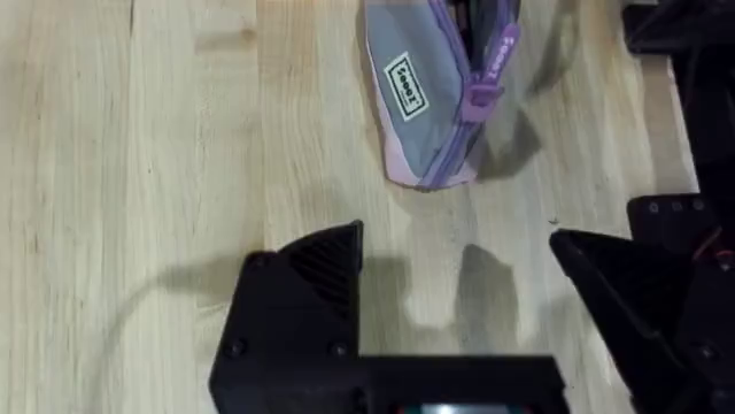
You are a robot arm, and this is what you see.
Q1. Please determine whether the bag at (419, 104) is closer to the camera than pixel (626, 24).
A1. Yes.

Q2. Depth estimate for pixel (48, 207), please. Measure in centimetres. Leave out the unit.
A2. 28.2

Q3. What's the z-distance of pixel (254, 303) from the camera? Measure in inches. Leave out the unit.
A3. 5.0

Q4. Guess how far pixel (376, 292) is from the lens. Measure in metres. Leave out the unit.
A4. 0.300

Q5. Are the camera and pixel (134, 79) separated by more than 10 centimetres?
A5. Yes.

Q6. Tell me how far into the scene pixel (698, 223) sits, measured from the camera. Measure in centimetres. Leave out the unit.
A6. 33.3

